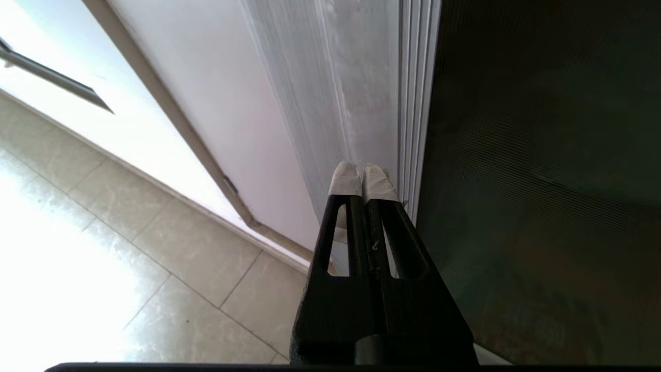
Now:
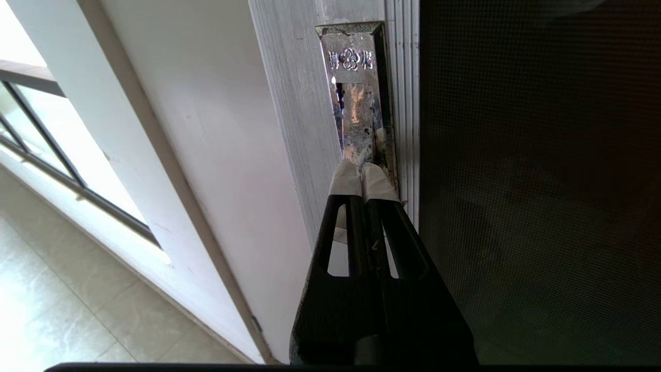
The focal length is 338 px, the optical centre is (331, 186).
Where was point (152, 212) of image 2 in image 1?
[79, 55]
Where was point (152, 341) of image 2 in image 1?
[132, 215]
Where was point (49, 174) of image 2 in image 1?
out of view
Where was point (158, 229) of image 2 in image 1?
[98, 81]
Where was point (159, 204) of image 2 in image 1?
[79, 37]
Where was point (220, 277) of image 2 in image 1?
[177, 131]
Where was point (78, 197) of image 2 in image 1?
[7, 64]
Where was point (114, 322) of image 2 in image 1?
[90, 200]
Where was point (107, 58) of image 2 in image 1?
out of view
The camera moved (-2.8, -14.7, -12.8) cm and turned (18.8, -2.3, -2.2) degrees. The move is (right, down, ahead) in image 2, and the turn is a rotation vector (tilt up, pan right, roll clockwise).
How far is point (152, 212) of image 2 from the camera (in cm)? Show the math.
Match in image 1: (79, 55)
Lens distortion: small
With the camera's turn undone = (79, 55) rotated by (-18.8, 2.3, 2.2) degrees = (119, 165)
Shift in y = 165 - 212 = -47 px
Pixels from centre = 165 - 186 = -21 px
Depth = (focal length * move down - pixels from centre * move ahead) / shift = (338 * (-14.7) - (-21) * (-12.8)) / (-47) = (-4968.6 - 268.8) / (-47) = -5237.4 / (-47) = 111.4 cm
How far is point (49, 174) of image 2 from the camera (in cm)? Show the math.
Match in image 1: out of view, so can't triangulate
Estimated depth ~ 219.5 cm
